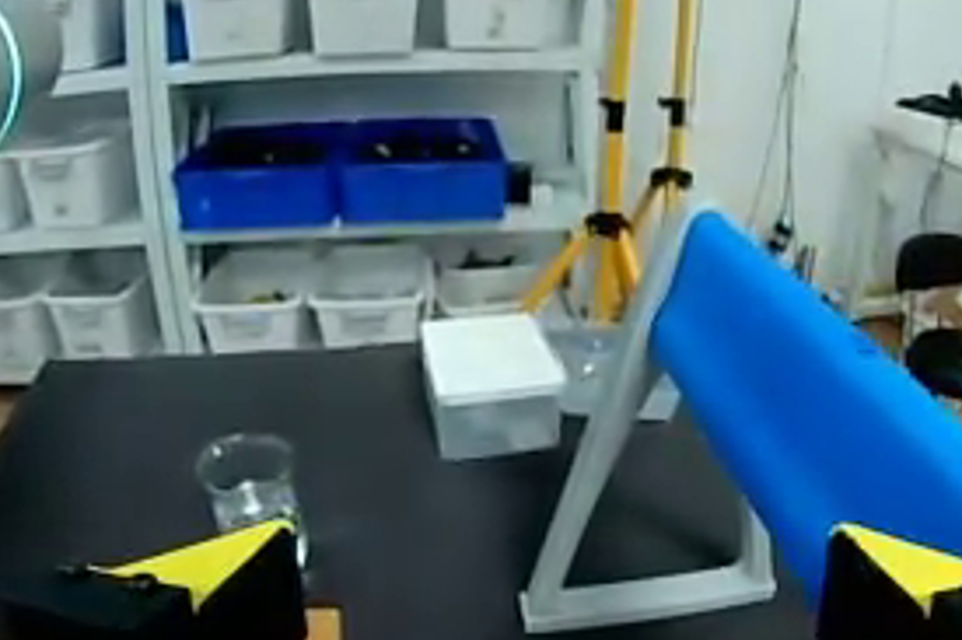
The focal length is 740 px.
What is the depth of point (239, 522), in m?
0.417
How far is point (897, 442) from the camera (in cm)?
18.0
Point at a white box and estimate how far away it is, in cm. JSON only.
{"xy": [491, 382], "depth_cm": 57.8}
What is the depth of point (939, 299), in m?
2.176
